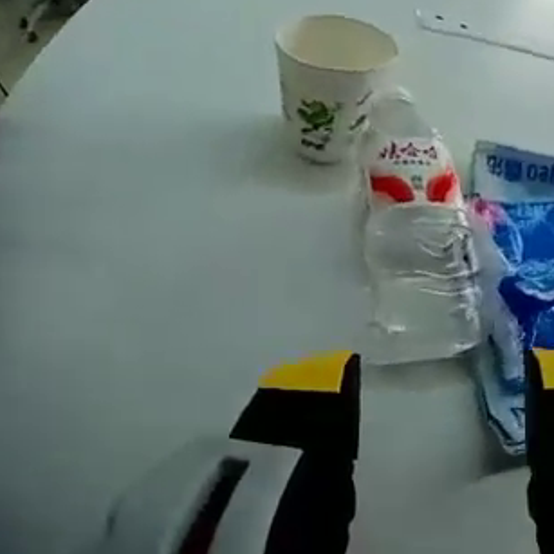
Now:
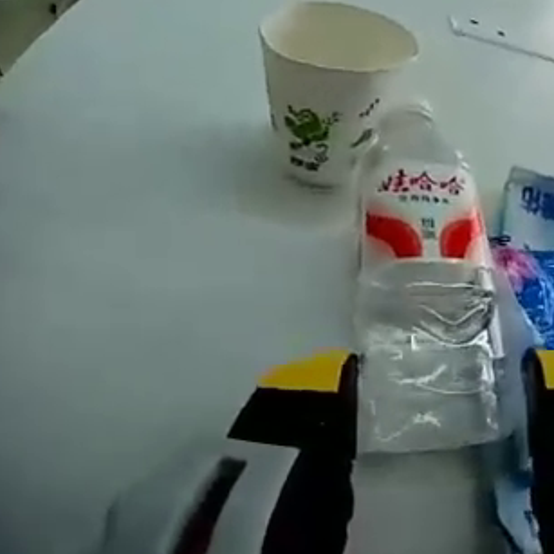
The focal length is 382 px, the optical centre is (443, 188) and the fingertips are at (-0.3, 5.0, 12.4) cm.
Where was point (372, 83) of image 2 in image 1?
[366, 80]
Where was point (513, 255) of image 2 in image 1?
[485, 205]
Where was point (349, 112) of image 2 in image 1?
[349, 102]
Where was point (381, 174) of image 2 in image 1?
[376, 147]
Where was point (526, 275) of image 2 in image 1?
[497, 222]
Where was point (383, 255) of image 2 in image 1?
[384, 202]
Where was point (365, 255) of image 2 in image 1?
[371, 205]
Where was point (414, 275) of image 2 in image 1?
[408, 216]
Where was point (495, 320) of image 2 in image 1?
[471, 247]
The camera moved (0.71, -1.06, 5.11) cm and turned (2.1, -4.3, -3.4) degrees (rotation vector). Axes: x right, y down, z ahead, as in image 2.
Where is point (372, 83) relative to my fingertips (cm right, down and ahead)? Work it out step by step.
Match in image 1: (366, 80)
Lens distortion: small
With the camera's turn undone = (366, 80) rotated by (-2.1, 4.3, 3.4) degrees = (402, 93)
Parallax in x = 402 - 372 = 30 px
Pixels from centre = 402 - 443 = -41 px
Depth = (focal length * move right - pixels from centre * move ahead) / parallax = (382 * 0.71 - (-41) * 5.11) / 30 = (271.22 - (-209.51)) / 30 = 480.73 / 30 = 16.0 cm
Right of the camera: about -3.1 cm
Down from the camera: about -4.5 cm
Offset = (right, down, depth) - fingertips = (-3.1, -4.5, 16.0) - (-0.3, 5.0, 12.4) = (-2.8, -9.5, 3.6) cm
Would closing now pinch that exact spot? no
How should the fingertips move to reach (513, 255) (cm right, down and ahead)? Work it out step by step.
Match in image 1: (485, 205)
Lens distortion: small
With the camera's turn undone = (485, 205) rotated by (-2.1, 4.3, 3.4) degrees = (513, 223)
Parallax in y = 223 - 255 = -32 px
Pixels from centre = 223 - 188 = 35 px
Depth = (focal length * move down - pixels from centre * move ahead) / parallax = (382 * (-1.06) - 35 * 5.11) / (-32) = (-404.92 - 178.85) / (-32) = -583.77 / (-32) = 18.2 cm
Right of the camera = (x - centre x) * depth / focal length = (513 - 443) * 18.2 / 382 = 3.3 cm
Down from the camera = (y - centre y) * depth / focal length = (255 - 188) * 18.2 / 382 = 3.2 cm
Offset = (right, down, depth) - fingertips = (3.3, 3.2, 18.2) - (-0.3, 5.0, 12.4) = (3.6, -1.8, 5.8) cm
Would closing now pinch that exact spot? no
